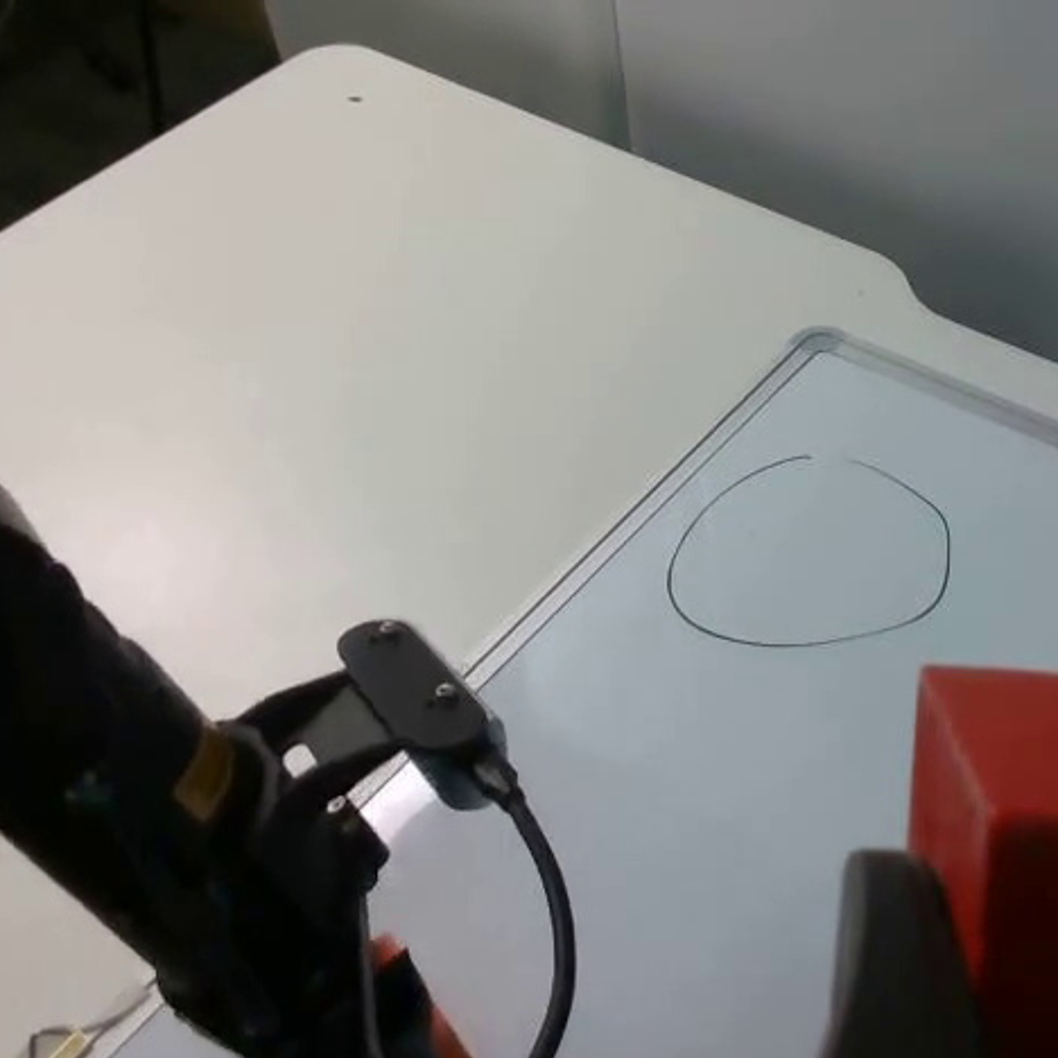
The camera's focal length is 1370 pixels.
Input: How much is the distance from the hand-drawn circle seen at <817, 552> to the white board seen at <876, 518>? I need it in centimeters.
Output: 3.6cm
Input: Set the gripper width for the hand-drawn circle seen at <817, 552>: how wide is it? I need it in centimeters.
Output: 13.1cm
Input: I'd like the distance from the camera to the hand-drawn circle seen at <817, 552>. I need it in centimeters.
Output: 65.9cm
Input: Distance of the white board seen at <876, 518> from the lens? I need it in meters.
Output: 0.671m
